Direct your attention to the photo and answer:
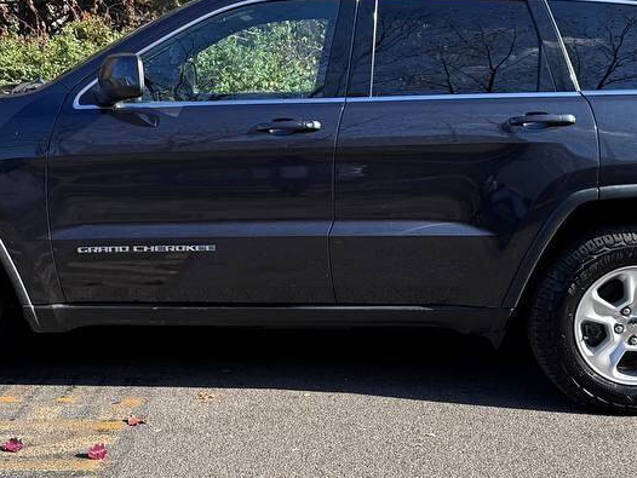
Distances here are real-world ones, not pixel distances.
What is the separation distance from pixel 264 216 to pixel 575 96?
1.44 metres

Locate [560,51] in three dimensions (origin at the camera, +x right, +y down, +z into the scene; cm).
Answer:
(106, -82, 476)

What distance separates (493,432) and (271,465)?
99cm

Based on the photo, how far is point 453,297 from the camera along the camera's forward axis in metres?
4.74

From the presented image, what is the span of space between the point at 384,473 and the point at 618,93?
6.35 ft

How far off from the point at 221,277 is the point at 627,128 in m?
1.86

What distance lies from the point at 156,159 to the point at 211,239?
0.42 metres

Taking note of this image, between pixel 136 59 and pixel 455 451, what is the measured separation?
83.0 inches

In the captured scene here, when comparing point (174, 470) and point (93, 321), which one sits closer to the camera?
point (174, 470)

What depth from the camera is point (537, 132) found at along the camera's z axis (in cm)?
462

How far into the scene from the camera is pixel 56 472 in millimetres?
4011

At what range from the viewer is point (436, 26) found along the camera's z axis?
4.79m

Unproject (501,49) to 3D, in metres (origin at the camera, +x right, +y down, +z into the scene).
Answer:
(0.81, -0.84, 4.78)

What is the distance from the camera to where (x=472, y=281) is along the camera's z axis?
4714mm

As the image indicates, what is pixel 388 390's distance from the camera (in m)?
5.12

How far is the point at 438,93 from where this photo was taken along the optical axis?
4.71 metres

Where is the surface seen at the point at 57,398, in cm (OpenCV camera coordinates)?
(-119, 73, 489)

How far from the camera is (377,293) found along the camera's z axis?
15.6 ft

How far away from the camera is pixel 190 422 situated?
4601 millimetres

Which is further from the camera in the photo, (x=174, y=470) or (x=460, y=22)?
(x=460, y=22)
